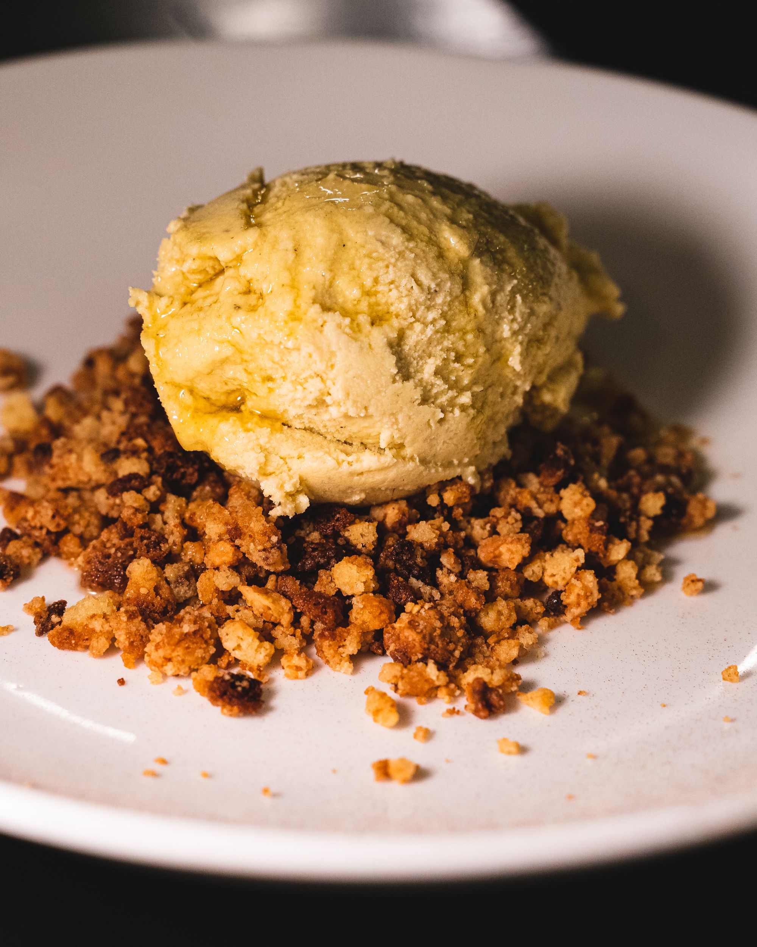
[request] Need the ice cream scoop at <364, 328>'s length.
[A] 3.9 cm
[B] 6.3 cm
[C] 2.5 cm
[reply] [B] 6.3 cm
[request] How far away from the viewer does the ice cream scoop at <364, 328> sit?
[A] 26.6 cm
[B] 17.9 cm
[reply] [B] 17.9 cm
